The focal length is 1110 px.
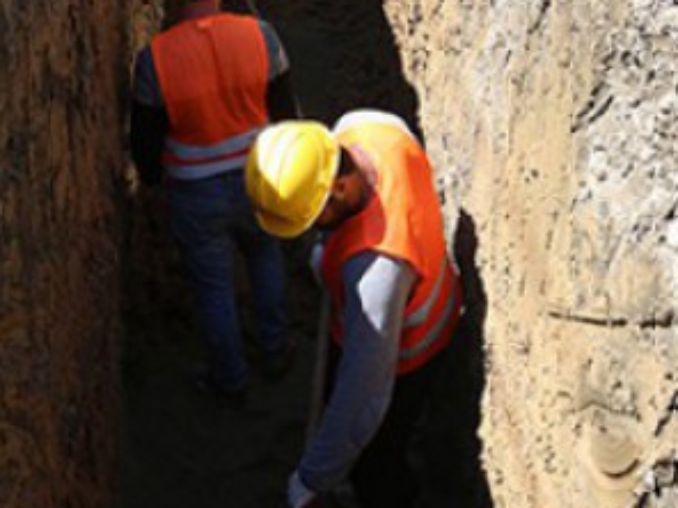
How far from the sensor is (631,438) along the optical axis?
7.69 ft

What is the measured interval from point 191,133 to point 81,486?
4.52 ft

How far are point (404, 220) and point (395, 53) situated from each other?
287cm

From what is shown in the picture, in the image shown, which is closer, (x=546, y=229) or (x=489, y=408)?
(x=546, y=229)

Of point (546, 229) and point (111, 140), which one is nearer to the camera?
point (546, 229)

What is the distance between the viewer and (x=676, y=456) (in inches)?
83.8

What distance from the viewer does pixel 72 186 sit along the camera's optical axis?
3426mm

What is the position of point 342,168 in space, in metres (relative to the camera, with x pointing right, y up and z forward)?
(0.01, 0.24, 3.17)

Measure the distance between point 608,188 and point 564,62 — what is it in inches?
19.4

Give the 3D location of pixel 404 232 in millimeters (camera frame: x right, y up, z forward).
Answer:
(175, 58, 3038)

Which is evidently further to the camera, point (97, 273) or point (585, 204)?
point (97, 273)

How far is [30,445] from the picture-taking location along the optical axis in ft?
9.11

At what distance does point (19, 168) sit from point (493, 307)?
4.90 feet

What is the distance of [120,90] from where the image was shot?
446 cm

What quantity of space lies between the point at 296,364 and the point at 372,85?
6.62 feet

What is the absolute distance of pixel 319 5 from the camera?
688 centimetres

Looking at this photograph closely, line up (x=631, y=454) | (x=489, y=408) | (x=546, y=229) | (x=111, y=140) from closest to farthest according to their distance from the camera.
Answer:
1. (x=631, y=454)
2. (x=546, y=229)
3. (x=489, y=408)
4. (x=111, y=140)

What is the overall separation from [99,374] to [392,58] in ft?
8.92

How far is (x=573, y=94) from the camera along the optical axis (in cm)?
279

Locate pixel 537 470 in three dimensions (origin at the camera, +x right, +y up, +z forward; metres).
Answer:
(0.52, -0.57, 2.95)

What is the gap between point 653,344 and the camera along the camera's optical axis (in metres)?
2.26

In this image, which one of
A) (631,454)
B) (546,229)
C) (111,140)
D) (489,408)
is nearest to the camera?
(631,454)

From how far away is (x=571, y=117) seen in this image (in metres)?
2.79
